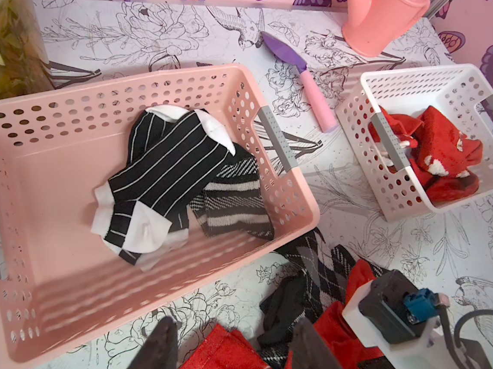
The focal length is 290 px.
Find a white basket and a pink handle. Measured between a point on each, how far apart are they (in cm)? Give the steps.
White basket: at (450, 87), depth ≈ 56.9 cm
Pink handle: at (324, 114), depth ≈ 46.1 cm
Gap across the image ≈ 29.0 cm
Depth gap = 56.9 - 46.1 = 10.8 cm
Straight-line distance = √(gap across the image² + depth gap²) = √(29.0² + 10.8²) = 30.9 cm
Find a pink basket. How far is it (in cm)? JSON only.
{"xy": [42, 147], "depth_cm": 32.9}
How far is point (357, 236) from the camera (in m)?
0.416
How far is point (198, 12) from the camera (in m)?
0.500
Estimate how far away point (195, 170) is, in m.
0.359
